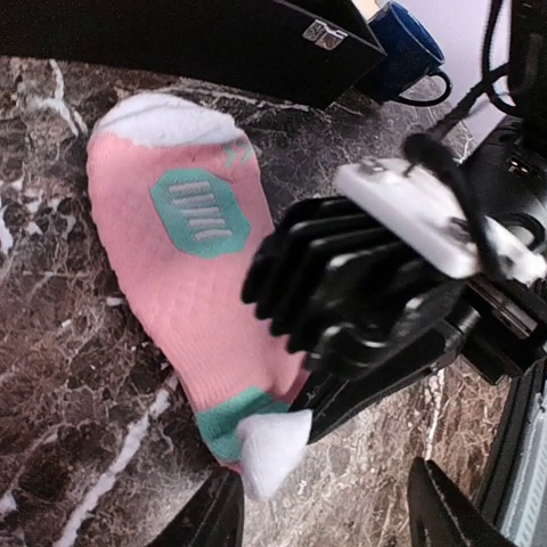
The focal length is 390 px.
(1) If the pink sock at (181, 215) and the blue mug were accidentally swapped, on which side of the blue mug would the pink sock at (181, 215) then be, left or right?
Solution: right
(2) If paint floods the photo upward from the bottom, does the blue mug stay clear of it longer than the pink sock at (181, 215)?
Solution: yes
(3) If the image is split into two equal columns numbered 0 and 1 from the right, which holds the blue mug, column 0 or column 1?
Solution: column 0
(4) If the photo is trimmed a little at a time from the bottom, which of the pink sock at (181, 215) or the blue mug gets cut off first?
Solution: the pink sock
